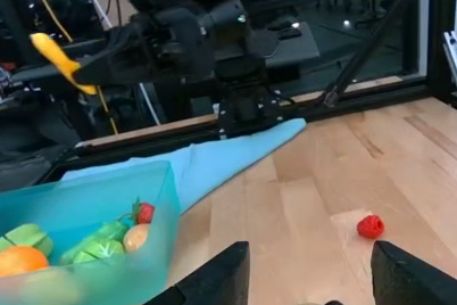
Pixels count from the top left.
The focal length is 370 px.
1. Supposing the image were spun a quarter turn twice, would the orange seen at column 19, row 260 lie to the right or left of the red strawberry seen at column 371, row 225?
right
2. In this photo, which way should my eyes move to go from the orange seen at column 19, row 260 to the red strawberry seen at column 371, row 225, left or right?
right
